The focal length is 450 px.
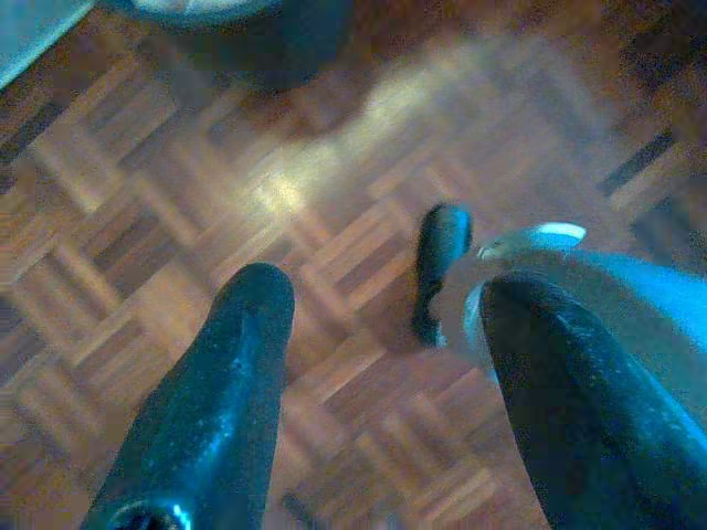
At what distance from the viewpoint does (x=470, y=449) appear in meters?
0.652

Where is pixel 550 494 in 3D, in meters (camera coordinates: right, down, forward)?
(0.032, 0.037, 0.071)

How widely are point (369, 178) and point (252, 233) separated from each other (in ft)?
0.597

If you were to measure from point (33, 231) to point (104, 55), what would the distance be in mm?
268

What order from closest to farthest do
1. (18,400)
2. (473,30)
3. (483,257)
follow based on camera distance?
(483,257) < (473,30) < (18,400)

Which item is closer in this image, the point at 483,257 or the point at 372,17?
the point at 483,257

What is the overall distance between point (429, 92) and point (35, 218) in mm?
579

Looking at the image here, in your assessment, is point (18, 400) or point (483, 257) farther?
point (18, 400)

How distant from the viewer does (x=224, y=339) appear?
67 mm

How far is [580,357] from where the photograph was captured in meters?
0.065

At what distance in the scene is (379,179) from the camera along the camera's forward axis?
613 millimetres

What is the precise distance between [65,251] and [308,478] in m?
0.485

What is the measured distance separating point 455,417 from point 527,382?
0.616m

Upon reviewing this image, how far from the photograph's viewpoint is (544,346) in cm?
7.3

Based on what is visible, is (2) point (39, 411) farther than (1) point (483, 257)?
Yes

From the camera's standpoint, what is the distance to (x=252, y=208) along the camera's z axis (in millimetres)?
628

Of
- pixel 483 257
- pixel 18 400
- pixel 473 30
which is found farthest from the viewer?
pixel 18 400

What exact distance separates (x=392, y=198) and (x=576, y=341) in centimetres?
55.6

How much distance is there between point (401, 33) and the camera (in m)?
0.588

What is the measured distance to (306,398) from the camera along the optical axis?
2.121 feet

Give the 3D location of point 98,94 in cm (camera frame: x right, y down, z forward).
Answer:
(-35.7, -23.6, 62.0)

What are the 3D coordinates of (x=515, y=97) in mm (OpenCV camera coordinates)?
(216, -221, 593)

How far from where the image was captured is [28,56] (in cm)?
61.1
